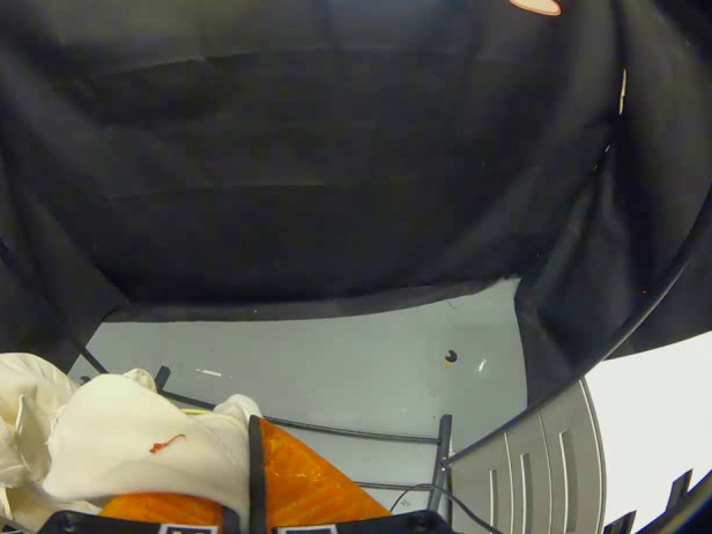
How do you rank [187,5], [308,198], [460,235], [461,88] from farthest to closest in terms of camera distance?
1. [460,235]
2. [308,198]
3. [461,88]
4. [187,5]

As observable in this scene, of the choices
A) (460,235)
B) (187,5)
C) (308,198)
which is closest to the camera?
(187,5)

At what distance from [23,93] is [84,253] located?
59.2cm

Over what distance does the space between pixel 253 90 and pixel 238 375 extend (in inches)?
36.31

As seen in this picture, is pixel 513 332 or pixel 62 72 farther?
pixel 513 332

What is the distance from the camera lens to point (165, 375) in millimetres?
1010

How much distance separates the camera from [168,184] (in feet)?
2.701

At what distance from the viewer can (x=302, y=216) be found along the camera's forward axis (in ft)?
3.243

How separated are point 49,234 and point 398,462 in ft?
4.177

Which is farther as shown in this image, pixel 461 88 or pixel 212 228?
pixel 212 228

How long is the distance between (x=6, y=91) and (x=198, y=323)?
1044 mm

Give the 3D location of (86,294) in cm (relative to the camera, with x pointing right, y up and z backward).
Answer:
(-86.9, -10.5, -96.8)

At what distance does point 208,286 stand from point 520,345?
3.816 ft

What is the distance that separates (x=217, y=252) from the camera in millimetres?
1026

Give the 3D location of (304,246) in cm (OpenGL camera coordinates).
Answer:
(-15.0, 6.7, -107.8)

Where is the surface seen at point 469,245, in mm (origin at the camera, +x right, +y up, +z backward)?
(386, 78, -1197)

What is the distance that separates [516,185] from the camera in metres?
1.033

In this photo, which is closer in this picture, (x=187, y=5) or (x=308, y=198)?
(x=187, y=5)

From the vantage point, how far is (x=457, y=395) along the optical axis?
3.671 feet

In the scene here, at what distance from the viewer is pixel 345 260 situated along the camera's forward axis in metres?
1.156

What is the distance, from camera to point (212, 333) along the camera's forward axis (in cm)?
116.4

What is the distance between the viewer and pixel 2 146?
1.884ft

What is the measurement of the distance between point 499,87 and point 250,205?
0.752 metres
